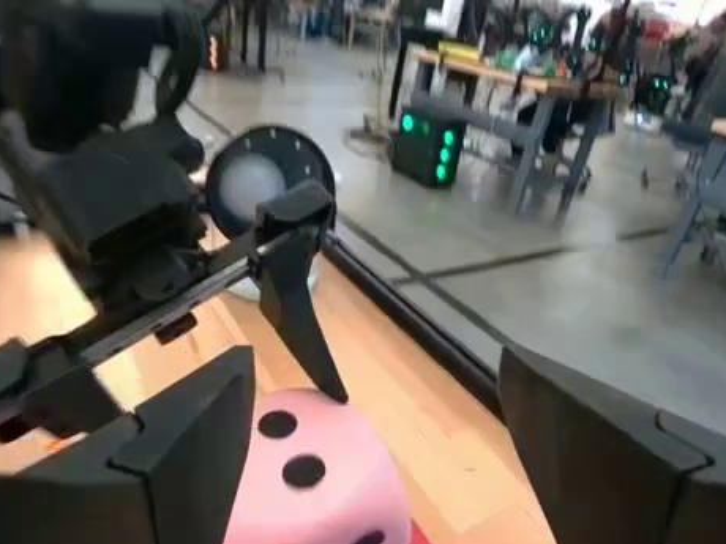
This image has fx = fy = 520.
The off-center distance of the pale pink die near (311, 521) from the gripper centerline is 1.9 cm to the left.
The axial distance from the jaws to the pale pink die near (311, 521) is 4.5 cm.
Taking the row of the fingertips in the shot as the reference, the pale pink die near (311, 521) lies below it.
